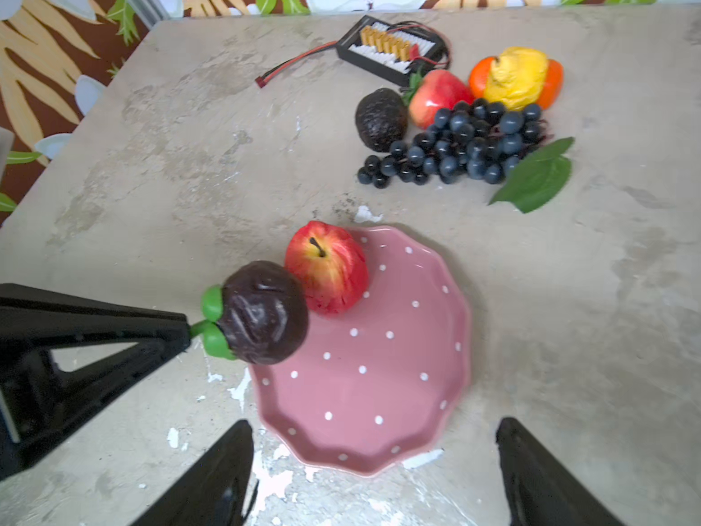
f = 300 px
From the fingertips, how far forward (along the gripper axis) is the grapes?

Around 0.24 m to go.

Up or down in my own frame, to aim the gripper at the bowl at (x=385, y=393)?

For pointing at the bowl at (x=385, y=393), the required vertical shift in the tool frame is down.

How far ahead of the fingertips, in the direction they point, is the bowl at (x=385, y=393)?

0.12 m.

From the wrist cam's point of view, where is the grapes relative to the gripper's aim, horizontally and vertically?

The move is 0.08 m to the right and 0.06 m up.

